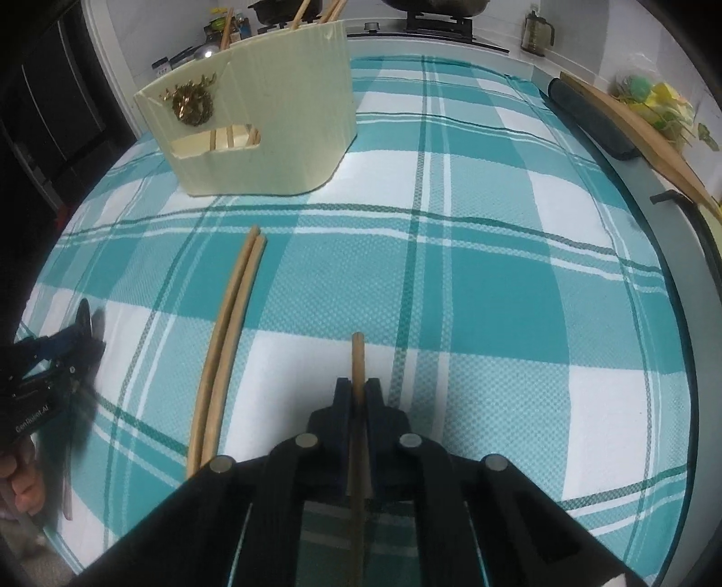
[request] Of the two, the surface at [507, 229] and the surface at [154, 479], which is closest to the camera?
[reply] The surface at [154, 479].
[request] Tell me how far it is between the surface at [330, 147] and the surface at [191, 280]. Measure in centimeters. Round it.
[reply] 14 centimetres.
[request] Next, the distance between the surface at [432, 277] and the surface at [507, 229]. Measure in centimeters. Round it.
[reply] 7 centimetres.
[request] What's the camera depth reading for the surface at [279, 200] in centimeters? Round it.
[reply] 20 centimetres.
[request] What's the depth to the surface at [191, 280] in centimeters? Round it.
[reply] 17 centimetres.
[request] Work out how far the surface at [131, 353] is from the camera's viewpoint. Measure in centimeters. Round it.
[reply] 15 centimetres.
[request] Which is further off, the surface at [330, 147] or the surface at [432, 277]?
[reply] The surface at [330, 147].
